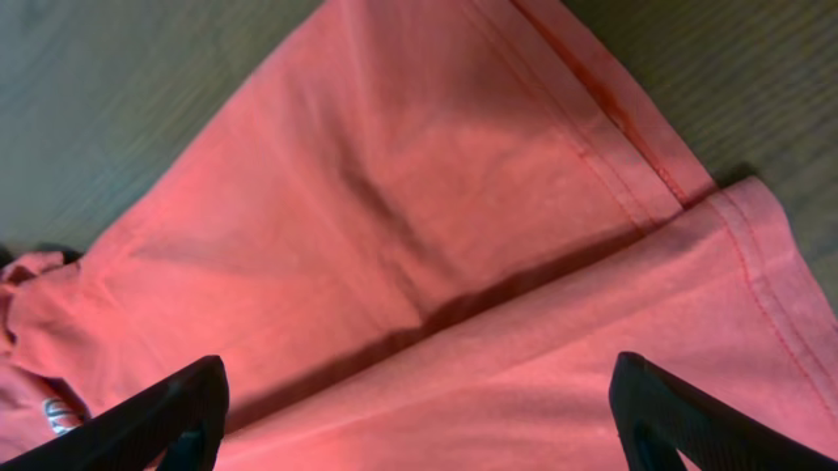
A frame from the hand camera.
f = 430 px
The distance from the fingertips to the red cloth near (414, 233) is 13.6 cm.
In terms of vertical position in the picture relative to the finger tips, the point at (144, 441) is further down.
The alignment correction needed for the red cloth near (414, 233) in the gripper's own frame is 0.1 cm left and 2.3 cm down.
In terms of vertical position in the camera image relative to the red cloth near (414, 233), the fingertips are further down.
